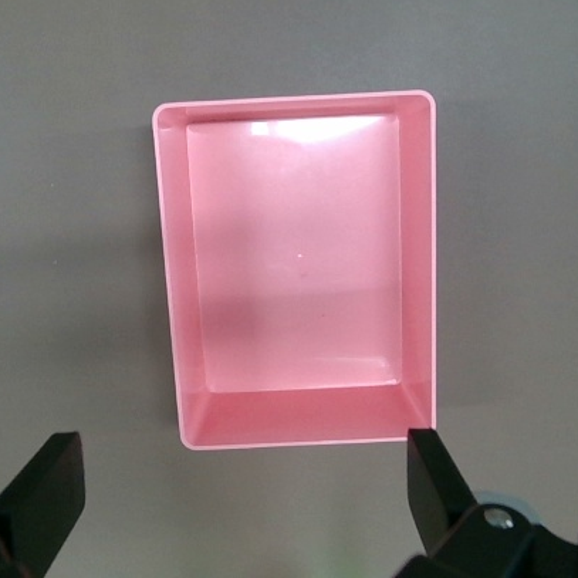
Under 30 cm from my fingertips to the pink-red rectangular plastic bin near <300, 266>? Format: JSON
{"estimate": false}
